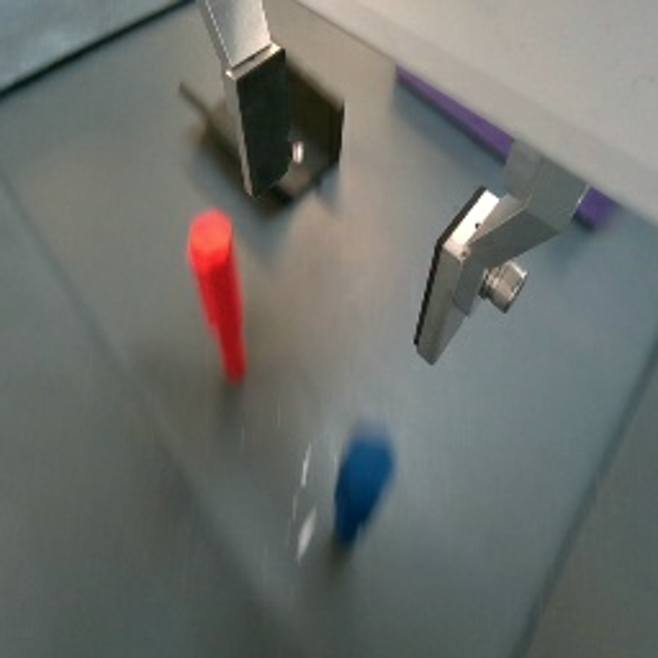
Distance to pixel (440, 407) exceeds distance to pixel (147, 512) by how much in mm? Leave out the unit. Answer: 65
What is the Euclidean distance between pixel (62, 309) and pixel (440, 407) in mm? Leave out the unit. Answer: 267
Which is farther away in this picture, pixel (371, 219) or pixel (62, 309)? Answer: pixel (371, 219)
